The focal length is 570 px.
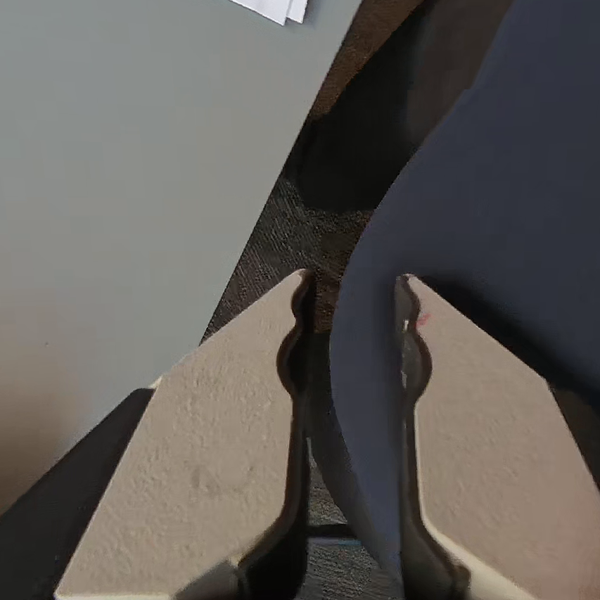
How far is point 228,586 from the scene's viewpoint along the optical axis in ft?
0.217

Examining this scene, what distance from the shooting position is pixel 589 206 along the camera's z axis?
12.2 centimetres

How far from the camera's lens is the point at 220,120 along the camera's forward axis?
9.93 inches

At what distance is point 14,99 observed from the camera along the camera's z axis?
0.750 ft

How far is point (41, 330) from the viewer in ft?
0.760

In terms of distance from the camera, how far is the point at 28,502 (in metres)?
0.078

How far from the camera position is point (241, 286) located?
3.170 feet
